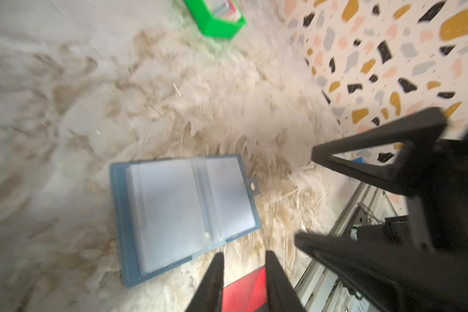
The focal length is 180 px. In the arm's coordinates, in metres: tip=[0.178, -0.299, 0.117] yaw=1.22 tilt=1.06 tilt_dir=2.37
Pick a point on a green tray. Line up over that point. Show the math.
Green tray: at (215, 28)
Going straight down, the gripper lands at: (180, 258)
Offset right in the picture ≈ 0.000 m
Offset up in the picture ≈ 0.333 m
Picture right, in the arm's axes = (cos(yaw), sin(yaw)) = (cos(1.22), sin(1.22)) = (0.344, 0.939)
Picture up, in the arm's axes = (-sin(yaw), cos(yaw)) = (-0.939, 0.344)
Move = offset right × picture right + offset up × picture up = 0.000 × (0.344, 0.939) + 0.333 × (-0.939, 0.344) = (-0.313, 0.115) m
Target = tip + move = (0.178, -0.299) + (-0.313, 0.115) = (-0.135, -0.184) m
Length of the move = √((-0.313)² + 0.115²) = 0.333 m
Lined up already (within 0.02 m)? 0.333 ≥ 0.02, so no
